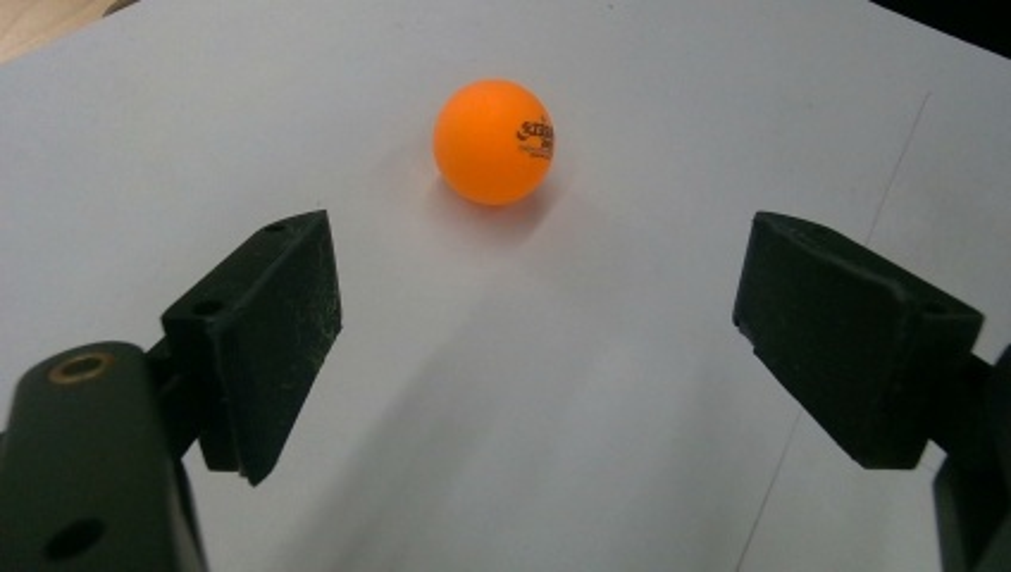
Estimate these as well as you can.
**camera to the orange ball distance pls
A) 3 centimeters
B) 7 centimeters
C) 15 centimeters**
C

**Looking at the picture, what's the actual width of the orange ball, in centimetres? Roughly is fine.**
4 centimeters

